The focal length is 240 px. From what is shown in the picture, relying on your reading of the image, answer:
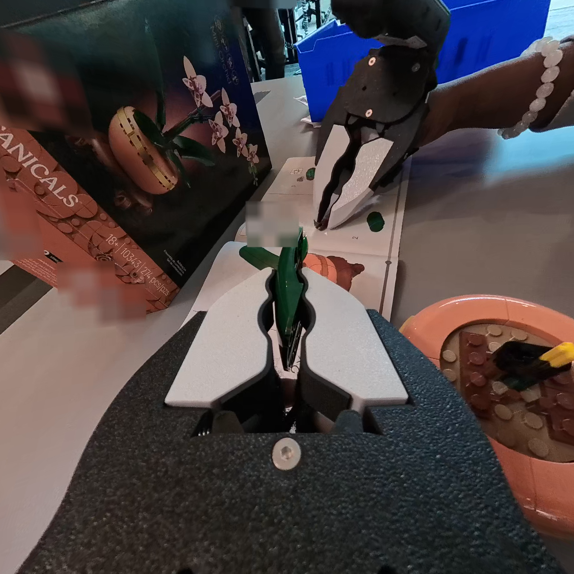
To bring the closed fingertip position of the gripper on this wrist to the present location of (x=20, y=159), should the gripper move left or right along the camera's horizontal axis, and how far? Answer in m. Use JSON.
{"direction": "left", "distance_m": 0.149}

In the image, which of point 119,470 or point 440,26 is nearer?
point 119,470

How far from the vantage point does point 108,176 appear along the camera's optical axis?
0.568 feet

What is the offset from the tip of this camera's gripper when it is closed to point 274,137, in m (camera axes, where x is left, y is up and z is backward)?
(0.022, 0.262, -0.292)

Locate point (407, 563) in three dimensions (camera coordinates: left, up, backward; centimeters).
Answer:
(-1.8, -4.2, -3.7)

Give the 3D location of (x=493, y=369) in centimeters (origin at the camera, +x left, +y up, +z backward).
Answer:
(-7.3, -2.9, -8.5)

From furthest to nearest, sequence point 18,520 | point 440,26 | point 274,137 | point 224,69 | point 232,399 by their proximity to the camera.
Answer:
point 274,137 → point 224,69 → point 440,26 → point 18,520 → point 232,399

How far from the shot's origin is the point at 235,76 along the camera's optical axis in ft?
0.858

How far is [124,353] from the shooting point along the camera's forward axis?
0.219 m

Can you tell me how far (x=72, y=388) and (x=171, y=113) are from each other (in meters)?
0.251

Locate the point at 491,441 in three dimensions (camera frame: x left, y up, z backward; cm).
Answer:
(-6.4, -4.9, -7.6)

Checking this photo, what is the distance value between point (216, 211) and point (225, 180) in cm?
3.8

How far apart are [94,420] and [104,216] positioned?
0.156 meters

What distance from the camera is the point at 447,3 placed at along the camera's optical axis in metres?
0.383

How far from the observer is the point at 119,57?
165 mm

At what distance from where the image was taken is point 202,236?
10.46 inches

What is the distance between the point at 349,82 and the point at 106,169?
21.8cm

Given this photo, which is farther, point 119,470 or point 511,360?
point 511,360

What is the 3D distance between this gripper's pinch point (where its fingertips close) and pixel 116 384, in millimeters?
179

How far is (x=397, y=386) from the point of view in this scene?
0.067m

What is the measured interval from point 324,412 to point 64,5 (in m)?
0.250

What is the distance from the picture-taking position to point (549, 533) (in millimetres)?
69

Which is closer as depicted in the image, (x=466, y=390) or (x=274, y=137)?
(x=466, y=390)

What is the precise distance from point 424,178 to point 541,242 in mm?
130

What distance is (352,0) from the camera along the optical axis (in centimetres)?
14.1

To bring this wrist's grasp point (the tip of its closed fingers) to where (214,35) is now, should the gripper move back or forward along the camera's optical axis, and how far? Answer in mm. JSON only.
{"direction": "forward", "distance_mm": 84}

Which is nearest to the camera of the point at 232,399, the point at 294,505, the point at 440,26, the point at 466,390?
the point at 294,505
